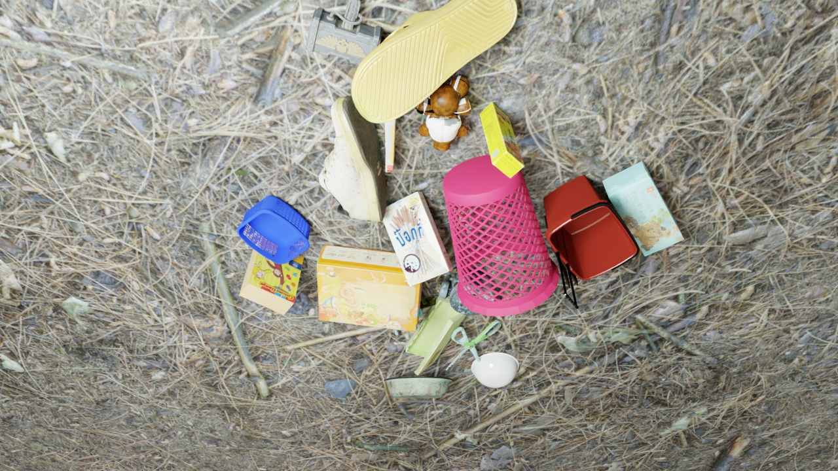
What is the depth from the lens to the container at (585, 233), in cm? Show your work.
Edges: (551, 192), (604, 273)
Real size across the line of sight ~ 16.2 cm
Apparent size = sqrt((604 - 551)**2 + (273 - 192)**2) = 97 px
Focal length ~ 600 px
Distance from the camera = focal length * real size / apparent size = 600 * 16.2 / 97 = 100.2 cm
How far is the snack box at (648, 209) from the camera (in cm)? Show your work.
Edges: (620, 171), (663, 249)
Real size across the line of sight ~ 15.5 cm
Apparent size = sqrt((663 - 620)**2 + (249 - 171)**2) = 89 px
Distance from the camera = focal length * real size / apparent size = 600 * 15.5 / 89 = 104.5 cm
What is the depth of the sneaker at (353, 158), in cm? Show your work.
Edges: (349, 96), (349, 216)
Real size across the line of sight ~ 19.7 cm
Apparent size = 216 - 96 = 120 px
Distance from the camera = focal length * real size / apparent size = 600 * 19.7 / 120 = 98.5 cm
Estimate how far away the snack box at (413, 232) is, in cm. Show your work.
Edges: (399, 199), (431, 279)
Real size across the line of sight ~ 15.1 cm
Apparent size = sqrt((431 - 399)**2 + (279 - 199)**2) = 86 px
Distance from the camera = focal length * real size / apparent size = 600 * 15.1 / 86 = 105.3 cm
